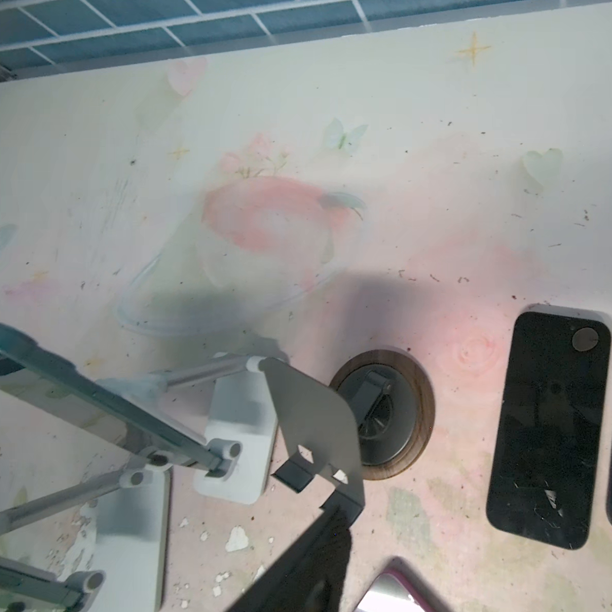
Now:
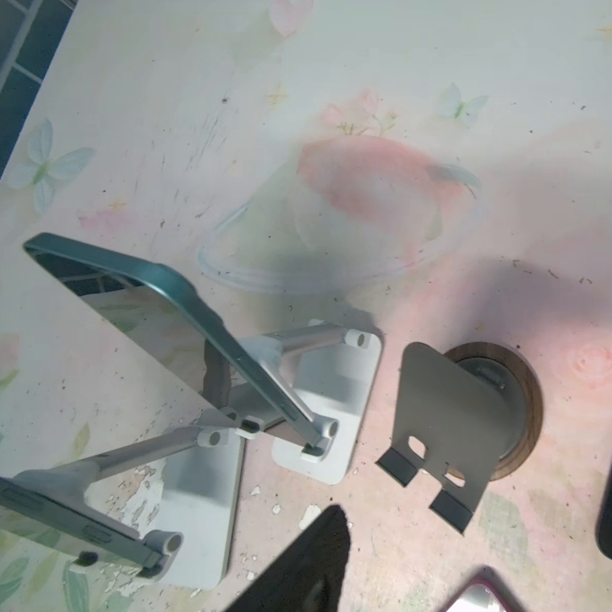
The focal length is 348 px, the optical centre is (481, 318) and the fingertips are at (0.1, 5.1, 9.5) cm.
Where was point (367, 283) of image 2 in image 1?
[271, 312]
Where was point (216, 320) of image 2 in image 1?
[59, 364]
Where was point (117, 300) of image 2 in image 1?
out of view
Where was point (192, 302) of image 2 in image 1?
[26, 350]
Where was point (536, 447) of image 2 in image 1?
[430, 439]
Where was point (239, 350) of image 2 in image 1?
[94, 387]
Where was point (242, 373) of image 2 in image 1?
[105, 409]
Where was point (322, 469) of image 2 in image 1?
[237, 491]
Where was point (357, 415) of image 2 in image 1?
[267, 435]
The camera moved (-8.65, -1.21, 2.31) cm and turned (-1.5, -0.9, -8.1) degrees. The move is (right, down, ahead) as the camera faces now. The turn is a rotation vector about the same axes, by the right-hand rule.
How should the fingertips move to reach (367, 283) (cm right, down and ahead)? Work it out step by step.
Same point in image 1: (271, 312)
Lens distortion: small
With the camera's turn undone = (271, 312) rotated by (1.5, 0.9, 8.1) degrees = (282, 274)
Parallax in x = 282 - 367 = -85 px
Pixels from centre = 282 - 481 = -199 px
Depth = (focal length * move right - pixels from centre * move ahead) / parallax = (348 * (-8.65) - (-199) * 2.31) / (-85) = (-3010.2 - (-459.69)) / (-85) = -2550.51 / (-85) = 30.0 cm
Right of the camera ~ -9.9 cm
Down from the camera ~ -2.8 cm
Offset = (right, down, depth) - fingertips = (-9.9, -2.8, 30.0) - (0.1, 5.1, 9.5) = (-10.0, -7.9, 20.5) cm
Between the fingers? no
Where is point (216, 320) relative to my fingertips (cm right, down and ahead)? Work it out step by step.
Same point in image 1: (59, 364)
Lens distortion: small
With the camera's turn undone = (59, 364) rotated by (1.5, 0.9, 8.1) degrees = (71, 296)
Parallax in x = 71 - 216 = -145 px
Pixels from centre = 71 - 481 = -410 px
Depth = (focal length * move right - pixels from centre * move ahead) / parallax = (348 * (-8.65) - (-410) * 2.31) / (-145) = (-3010.2 - (-947.1)) / (-145) = -2063.1 / (-145) = 14.2 cm
Right of the camera = (x - centre x) * depth / focal length = (216 - 481) * 14.2 / 348 = -10.8 cm
Down from the camera = (y - centre y) * depth / focal length = (320 - 318) * 14.2 / 348 = 0.1 cm
Offset = (right, down, depth) - fingertips = (-10.8, 0.1, 14.2) - (0.1, 5.1, 9.5) = (-10.9, -5.0, 4.7) cm
Between the fingers? no
